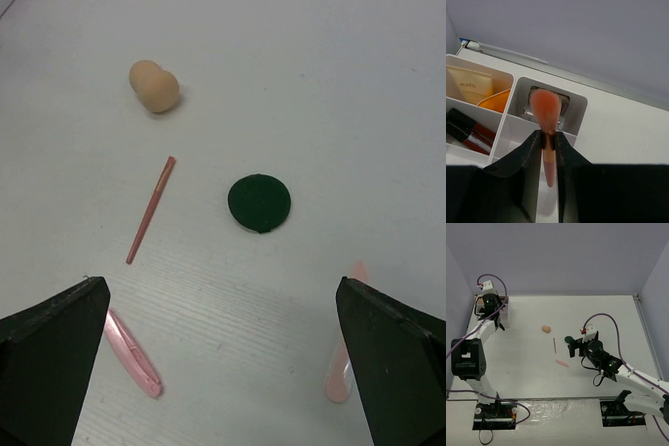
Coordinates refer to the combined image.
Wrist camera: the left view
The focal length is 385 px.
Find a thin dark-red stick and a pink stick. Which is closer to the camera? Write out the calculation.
Thin dark-red stick: pixel (151, 209), depth ≈ 32.7 cm
Pink stick: pixel (133, 355), depth ≈ 28.4 cm
Comparison: 28.4 < 32.7
Closer: pink stick
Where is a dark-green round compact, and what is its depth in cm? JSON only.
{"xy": [259, 202], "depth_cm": 31.6}
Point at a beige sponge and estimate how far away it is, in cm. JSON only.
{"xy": [155, 86], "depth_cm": 33.9}
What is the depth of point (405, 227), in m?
0.305
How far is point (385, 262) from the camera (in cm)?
29.6
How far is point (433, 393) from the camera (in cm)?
7.9
